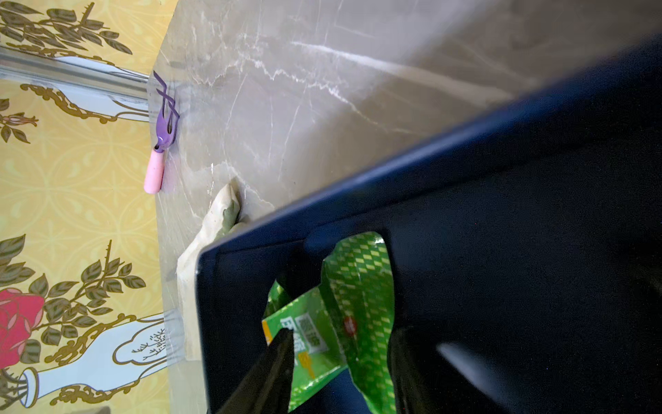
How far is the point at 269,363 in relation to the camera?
0.074 metres

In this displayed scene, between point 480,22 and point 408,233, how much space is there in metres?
0.072

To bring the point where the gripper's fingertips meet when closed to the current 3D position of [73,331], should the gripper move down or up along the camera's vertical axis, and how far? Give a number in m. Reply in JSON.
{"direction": "down", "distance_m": 0.180}

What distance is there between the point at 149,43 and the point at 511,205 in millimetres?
582

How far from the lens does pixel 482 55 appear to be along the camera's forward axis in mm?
77

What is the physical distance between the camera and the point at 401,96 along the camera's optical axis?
3.83 inches

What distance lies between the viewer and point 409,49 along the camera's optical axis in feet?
0.310

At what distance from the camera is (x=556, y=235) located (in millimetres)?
65

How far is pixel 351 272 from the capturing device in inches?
3.94

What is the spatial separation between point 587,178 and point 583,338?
0.039 meters

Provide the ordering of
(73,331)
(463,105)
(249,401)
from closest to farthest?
(249,401)
(463,105)
(73,331)

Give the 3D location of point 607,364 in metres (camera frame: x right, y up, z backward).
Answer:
(0.069, -0.037, -0.059)

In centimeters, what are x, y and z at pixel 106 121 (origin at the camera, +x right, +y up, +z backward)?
(-51.3, 18.0, -51.9)

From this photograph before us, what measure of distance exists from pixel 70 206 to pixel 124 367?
1.127 feet

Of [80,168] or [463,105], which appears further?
[80,168]

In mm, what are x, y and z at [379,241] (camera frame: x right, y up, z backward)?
(19, -13, -100)

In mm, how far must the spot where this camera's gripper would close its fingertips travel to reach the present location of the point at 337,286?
20

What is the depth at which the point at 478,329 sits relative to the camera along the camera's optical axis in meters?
0.078

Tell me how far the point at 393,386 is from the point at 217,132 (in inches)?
9.91

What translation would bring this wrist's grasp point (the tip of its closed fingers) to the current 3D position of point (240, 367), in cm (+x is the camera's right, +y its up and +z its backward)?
(-4.2, -1.4, -0.5)

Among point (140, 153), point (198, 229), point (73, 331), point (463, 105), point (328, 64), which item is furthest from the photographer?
point (140, 153)

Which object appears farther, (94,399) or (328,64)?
(94,399)

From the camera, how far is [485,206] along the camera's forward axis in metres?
0.076

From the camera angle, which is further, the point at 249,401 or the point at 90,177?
the point at 90,177

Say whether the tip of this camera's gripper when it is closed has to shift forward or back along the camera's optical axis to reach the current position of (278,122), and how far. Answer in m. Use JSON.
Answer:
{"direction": "forward", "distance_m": 0.067}

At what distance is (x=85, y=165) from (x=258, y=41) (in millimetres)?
569

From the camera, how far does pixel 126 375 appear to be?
51.6 centimetres
